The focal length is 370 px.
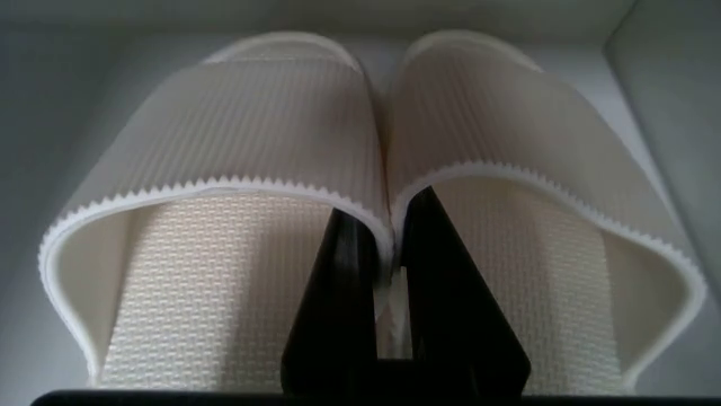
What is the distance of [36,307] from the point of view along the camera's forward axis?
0.14 metres

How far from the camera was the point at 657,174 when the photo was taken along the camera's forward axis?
0.15 m

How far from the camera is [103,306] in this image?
4.63 inches

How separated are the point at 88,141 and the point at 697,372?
0.27m

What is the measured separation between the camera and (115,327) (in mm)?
111

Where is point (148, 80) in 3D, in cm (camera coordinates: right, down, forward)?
(-11.4, -6.5, 19.7)

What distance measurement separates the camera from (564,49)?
0.20 metres

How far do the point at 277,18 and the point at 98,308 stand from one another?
0.16m

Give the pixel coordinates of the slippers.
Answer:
[225,147]

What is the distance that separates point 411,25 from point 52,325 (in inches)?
8.28

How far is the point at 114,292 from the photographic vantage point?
120 mm

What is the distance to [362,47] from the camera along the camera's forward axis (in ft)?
0.66

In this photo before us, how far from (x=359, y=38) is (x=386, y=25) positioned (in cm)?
1.7

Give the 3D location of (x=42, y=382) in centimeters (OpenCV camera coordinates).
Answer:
(-11.6, 6.6, 13.2)

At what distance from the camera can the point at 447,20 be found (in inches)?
7.53
